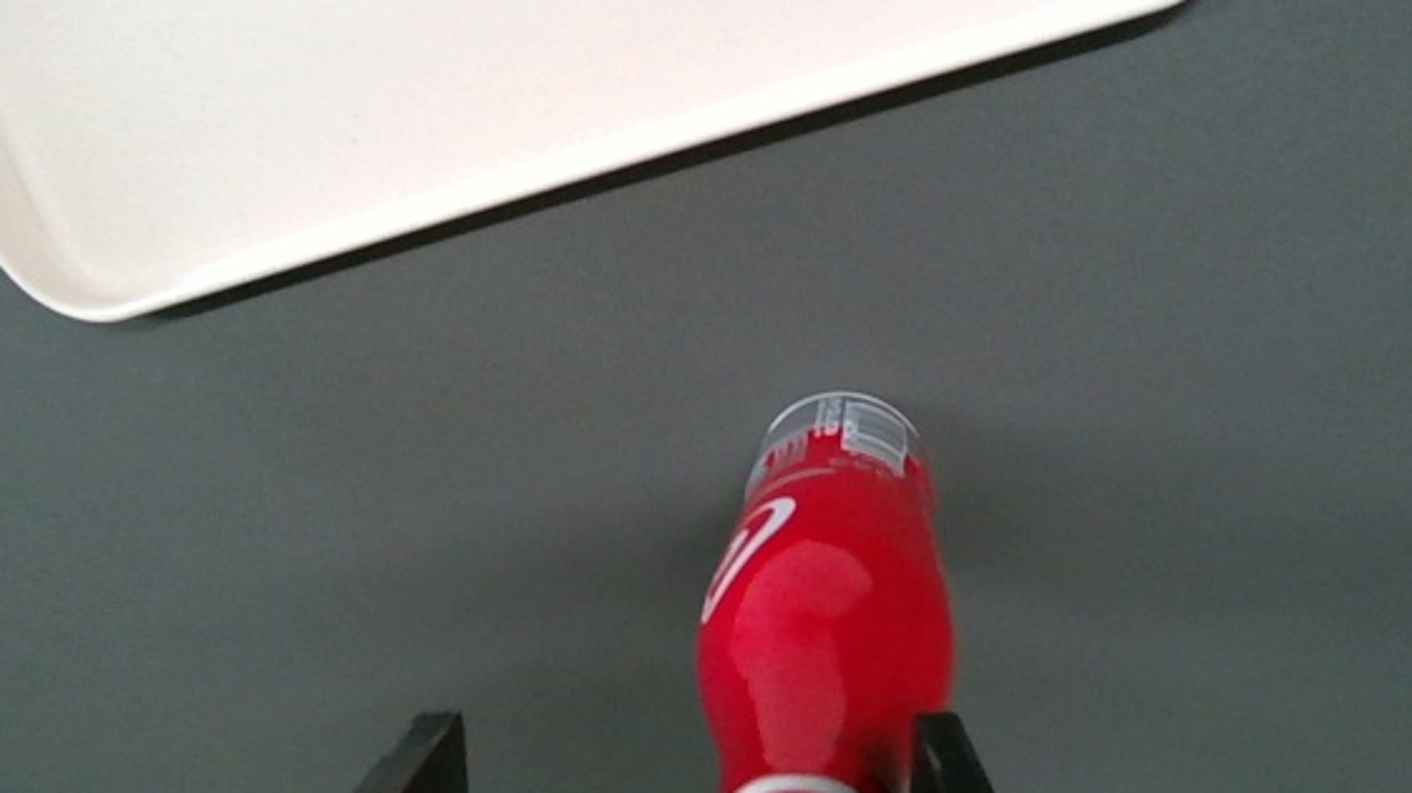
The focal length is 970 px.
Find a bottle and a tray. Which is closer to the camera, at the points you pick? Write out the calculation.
Bottle: pixel (829, 638), depth ≈ 16.9 cm
Tray: pixel (235, 46), depth ≈ 28.1 cm
Comparison: 16.9 < 28.1
Answer: bottle
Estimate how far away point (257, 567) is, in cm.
33.2
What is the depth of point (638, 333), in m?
0.293
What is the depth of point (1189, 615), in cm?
29.8
